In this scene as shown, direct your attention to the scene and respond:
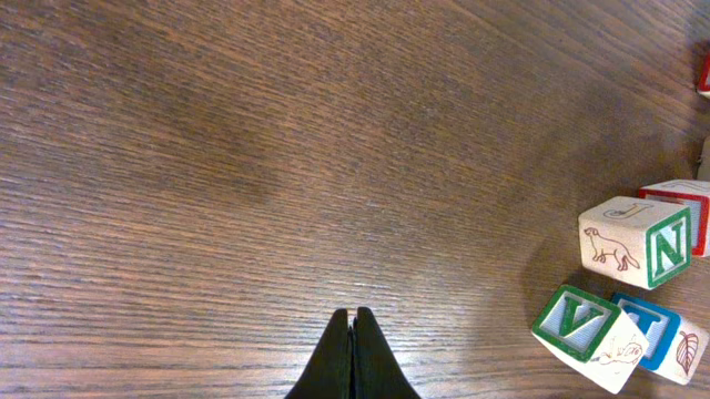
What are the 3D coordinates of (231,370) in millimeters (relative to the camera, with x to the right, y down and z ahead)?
(-45, 61, 127)

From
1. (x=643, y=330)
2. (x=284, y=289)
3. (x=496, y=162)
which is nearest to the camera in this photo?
(x=284, y=289)

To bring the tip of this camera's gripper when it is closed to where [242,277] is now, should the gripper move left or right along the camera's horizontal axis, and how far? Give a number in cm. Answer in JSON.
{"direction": "left", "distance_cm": 3.8}

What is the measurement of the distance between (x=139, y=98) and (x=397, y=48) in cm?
8.7

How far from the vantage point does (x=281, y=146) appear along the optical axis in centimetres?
12.2

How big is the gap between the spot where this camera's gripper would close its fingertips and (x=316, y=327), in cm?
4.5

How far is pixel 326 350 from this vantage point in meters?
0.071

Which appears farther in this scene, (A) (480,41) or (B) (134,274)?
(A) (480,41)

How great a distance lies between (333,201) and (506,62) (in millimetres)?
92

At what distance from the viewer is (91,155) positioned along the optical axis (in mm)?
104

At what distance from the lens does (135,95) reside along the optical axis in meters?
0.105

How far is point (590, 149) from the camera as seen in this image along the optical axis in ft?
0.562

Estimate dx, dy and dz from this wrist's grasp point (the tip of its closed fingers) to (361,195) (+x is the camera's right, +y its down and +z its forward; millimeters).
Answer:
(3, -35, 39)

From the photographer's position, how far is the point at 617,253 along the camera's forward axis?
16.2 cm

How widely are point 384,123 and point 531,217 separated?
85mm

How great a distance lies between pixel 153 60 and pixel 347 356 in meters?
0.099

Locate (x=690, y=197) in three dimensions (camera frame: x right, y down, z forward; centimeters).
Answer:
(15.6, -0.1, 16.7)

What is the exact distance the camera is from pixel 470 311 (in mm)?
161

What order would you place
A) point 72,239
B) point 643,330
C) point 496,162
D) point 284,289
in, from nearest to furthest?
1. point 72,239
2. point 284,289
3. point 496,162
4. point 643,330

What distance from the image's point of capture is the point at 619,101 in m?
0.173

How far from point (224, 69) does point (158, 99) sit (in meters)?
0.022

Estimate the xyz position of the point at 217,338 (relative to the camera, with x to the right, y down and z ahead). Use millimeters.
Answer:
(-48, 48, 124)

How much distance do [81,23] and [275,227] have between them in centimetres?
8.0

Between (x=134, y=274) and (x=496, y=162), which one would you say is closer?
(x=134, y=274)

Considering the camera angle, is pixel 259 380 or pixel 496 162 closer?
pixel 259 380

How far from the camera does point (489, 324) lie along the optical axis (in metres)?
0.166

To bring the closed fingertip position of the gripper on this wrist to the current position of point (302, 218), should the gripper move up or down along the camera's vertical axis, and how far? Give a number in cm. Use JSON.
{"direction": "up", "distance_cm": 2.7}
